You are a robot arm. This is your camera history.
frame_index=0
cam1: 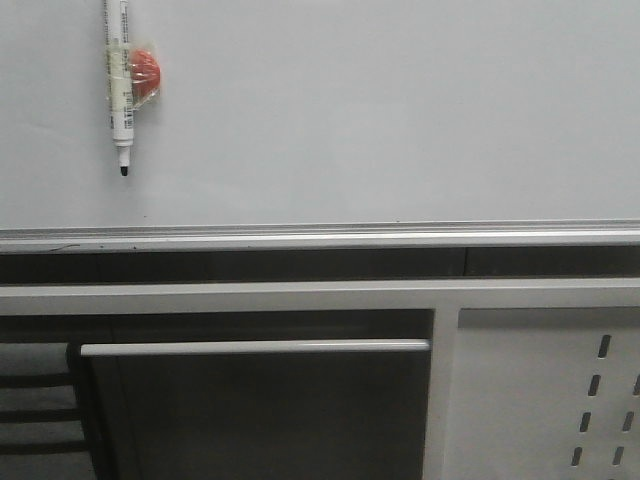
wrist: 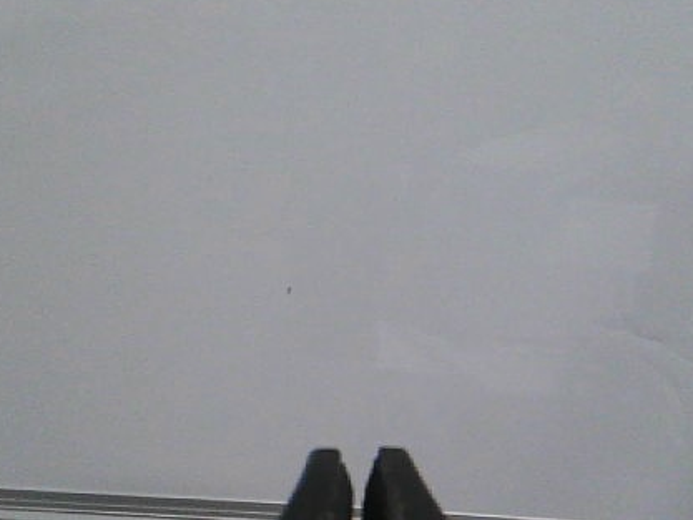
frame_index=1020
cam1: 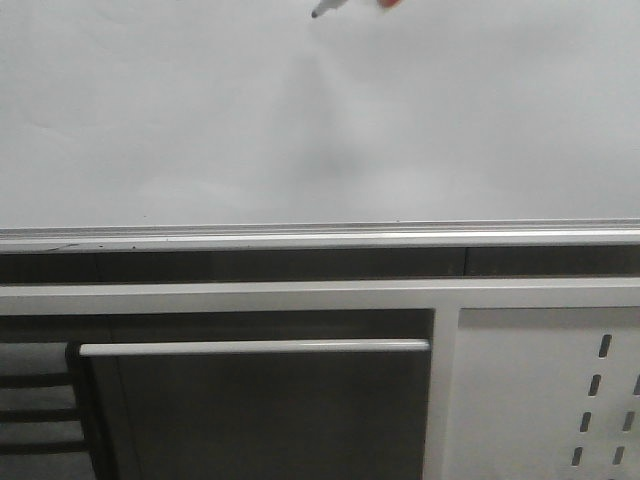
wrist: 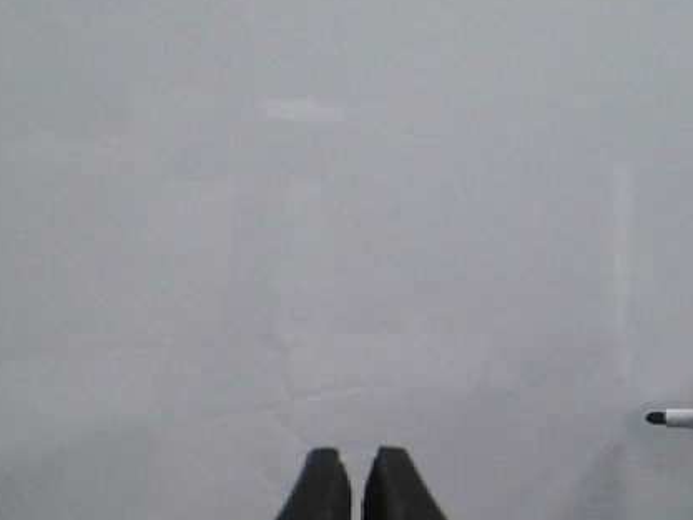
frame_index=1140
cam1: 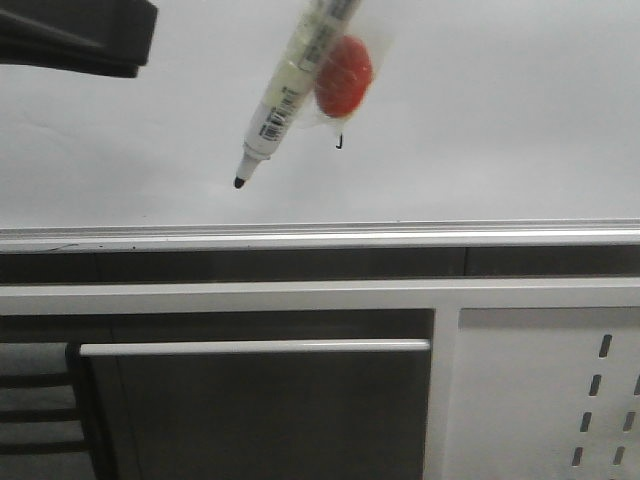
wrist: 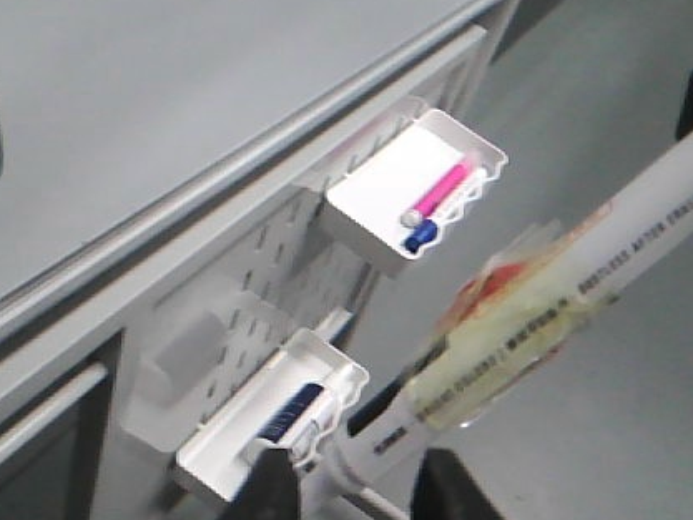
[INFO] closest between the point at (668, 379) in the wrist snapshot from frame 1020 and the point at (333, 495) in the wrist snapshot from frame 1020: The point at (333, 495) in the wrist snapshot from frame 1020.
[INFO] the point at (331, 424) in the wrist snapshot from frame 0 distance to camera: 29.3 cm.
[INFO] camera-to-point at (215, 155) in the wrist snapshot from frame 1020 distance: 19.8 cm.
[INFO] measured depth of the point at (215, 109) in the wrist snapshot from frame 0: 25.9 cm.
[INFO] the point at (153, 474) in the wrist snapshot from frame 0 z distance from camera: 30.0 cm.
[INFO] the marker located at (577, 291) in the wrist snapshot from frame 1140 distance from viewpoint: 15.1 cm.
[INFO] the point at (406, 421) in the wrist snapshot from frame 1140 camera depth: 16.4 cm.
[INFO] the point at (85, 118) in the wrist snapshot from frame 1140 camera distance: 27.9 cm.
